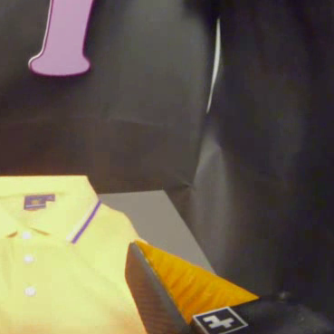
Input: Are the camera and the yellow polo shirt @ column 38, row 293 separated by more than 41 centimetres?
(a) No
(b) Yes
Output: a
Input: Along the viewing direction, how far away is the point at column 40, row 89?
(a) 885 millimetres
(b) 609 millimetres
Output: b
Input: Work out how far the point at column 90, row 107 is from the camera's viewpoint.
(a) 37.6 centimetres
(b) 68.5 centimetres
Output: b
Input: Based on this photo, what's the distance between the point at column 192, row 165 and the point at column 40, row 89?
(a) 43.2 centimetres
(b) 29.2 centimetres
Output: a
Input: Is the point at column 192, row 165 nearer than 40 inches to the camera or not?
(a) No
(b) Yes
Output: b
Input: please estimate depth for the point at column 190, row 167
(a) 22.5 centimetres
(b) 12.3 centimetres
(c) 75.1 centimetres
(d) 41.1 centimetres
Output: c
